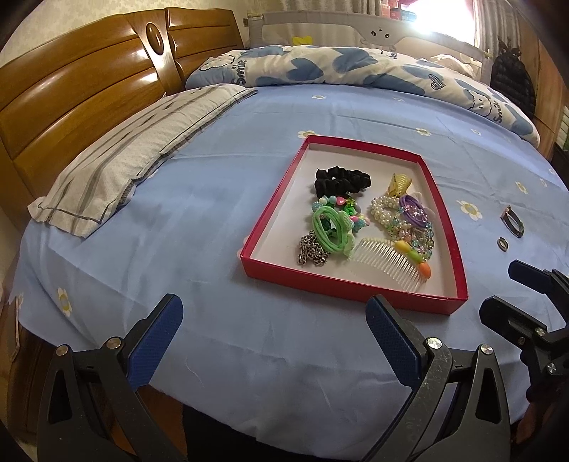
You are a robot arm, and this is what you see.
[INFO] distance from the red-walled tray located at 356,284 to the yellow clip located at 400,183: 16.7cm
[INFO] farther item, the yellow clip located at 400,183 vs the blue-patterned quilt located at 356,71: The blue-patterned quilt
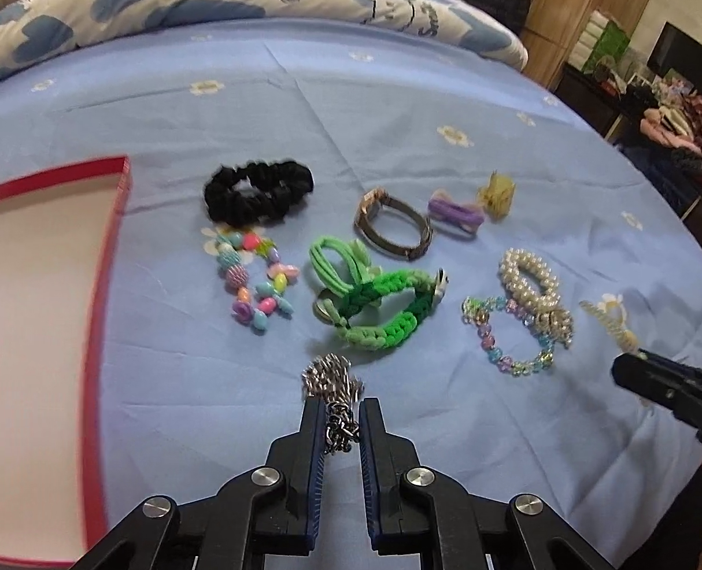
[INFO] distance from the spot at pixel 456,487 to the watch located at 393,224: 23.0cm
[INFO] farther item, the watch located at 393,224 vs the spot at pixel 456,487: The watch located at 393,224
